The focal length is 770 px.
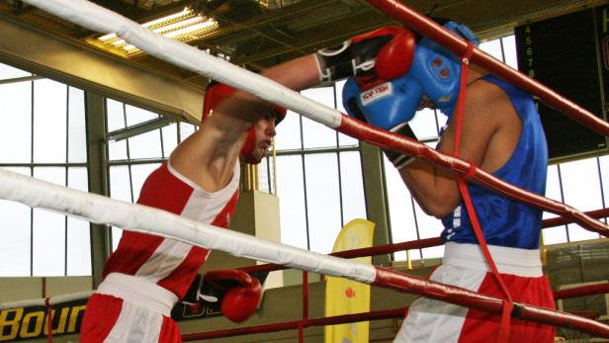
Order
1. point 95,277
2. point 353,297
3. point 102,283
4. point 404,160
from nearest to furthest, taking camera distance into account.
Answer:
point 404,160, point 102,283, point 353,297, point 95,277

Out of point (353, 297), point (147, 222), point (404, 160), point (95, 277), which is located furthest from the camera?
point (95, 277)

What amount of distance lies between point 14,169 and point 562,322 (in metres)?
14.2

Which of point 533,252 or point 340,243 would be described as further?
point 340,243

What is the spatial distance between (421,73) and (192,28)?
24.5 feet

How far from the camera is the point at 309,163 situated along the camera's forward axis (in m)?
14.6

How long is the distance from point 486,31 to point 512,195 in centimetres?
798

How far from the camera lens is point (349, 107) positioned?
1796mm

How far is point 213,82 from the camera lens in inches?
81.9

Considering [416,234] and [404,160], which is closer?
[404,160]

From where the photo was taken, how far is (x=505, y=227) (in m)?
1.71

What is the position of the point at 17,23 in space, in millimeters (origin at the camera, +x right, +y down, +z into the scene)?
(-3002, -1550, 8094)

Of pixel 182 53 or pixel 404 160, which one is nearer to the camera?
pixel 182 53

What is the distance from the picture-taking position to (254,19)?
8789mm

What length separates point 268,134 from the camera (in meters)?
2.26

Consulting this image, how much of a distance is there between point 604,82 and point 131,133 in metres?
9.89

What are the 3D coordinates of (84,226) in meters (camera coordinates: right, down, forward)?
(-4.14, 1.04, 14.58)

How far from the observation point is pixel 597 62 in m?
6.65

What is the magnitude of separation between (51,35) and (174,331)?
277 inches

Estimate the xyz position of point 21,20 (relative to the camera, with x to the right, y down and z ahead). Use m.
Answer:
(-2.96, -1.58, 8.08)

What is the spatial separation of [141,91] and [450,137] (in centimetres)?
804

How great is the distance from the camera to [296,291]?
381 inches

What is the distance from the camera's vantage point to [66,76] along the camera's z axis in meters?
8.45
